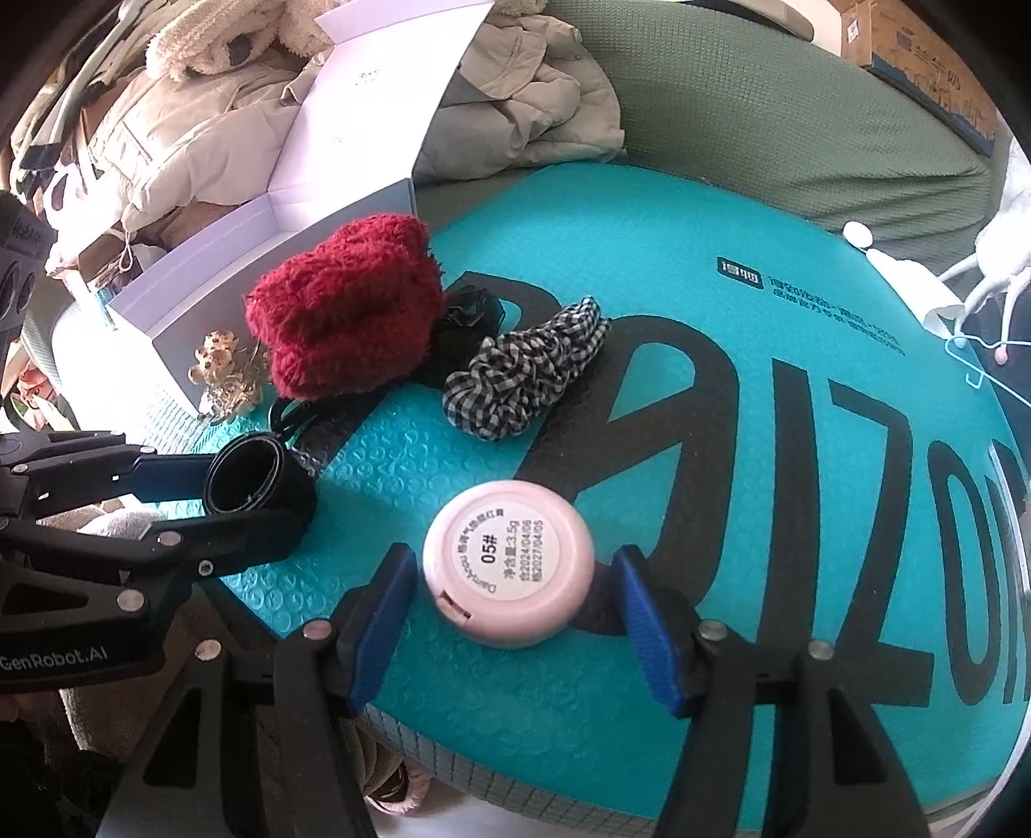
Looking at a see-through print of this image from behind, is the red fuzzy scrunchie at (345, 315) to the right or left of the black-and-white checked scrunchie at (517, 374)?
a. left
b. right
b. right
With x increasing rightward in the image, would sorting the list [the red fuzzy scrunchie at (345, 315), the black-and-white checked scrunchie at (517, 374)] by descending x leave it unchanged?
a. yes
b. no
b. no
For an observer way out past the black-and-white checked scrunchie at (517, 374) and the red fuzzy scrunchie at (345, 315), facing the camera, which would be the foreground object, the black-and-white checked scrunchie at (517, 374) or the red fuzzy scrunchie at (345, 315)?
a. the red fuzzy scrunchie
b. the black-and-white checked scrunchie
b. the black-and-white checked scrunchie
